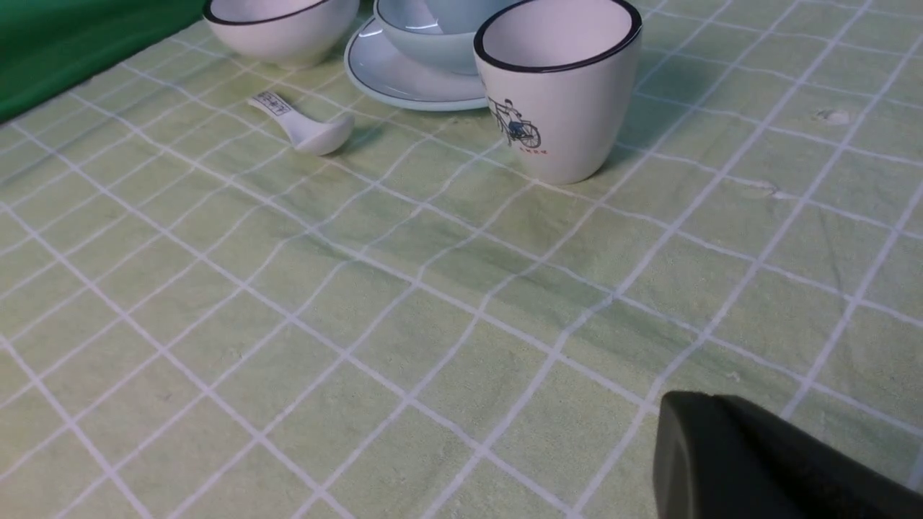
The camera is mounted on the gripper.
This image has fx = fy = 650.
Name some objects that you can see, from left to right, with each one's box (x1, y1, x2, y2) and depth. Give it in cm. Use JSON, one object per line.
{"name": "white bowl", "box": [203, 0, 360, 69], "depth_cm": 43.8}
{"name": "white ceramic spoon", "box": [247, 91, 355, 156], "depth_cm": 41.3}
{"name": "light blue saucer", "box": [344, 18, 487, 112], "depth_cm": 45.0}
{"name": "white bowl", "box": [374, 0, 477, 75], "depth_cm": 46.2}
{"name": "white cup", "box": [474, 0, 642, 185], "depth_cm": 28.0}

